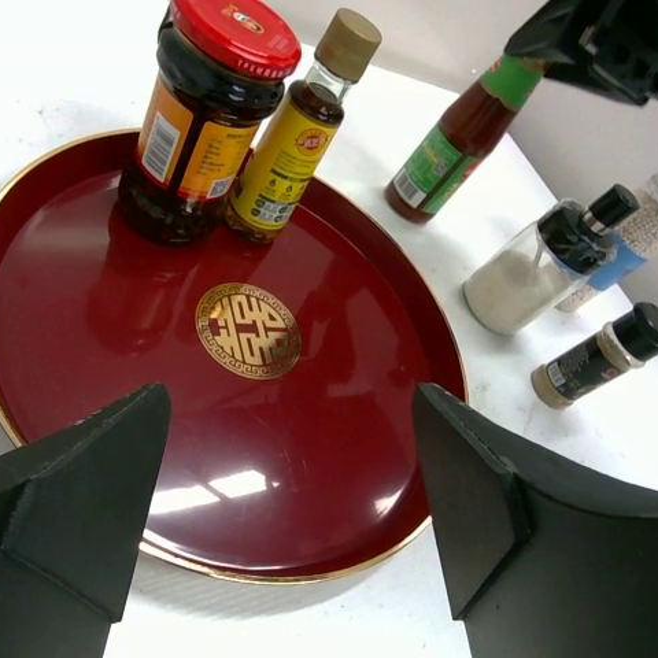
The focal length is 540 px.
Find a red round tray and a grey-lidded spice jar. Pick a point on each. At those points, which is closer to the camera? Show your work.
Red round tray: at (289, 348), depth ≈ 33.7 cm
Grey-lidded spice jar: at (639, 335), depth ≈ 38.0 cm
Depths: 33.7 < 38.0
Closer to the camera: red round tray
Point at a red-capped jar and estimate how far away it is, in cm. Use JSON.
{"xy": [228, 54], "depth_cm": 23.7}
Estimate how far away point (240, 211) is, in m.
0.353
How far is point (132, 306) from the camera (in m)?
0.298
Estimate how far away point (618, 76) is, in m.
0.327
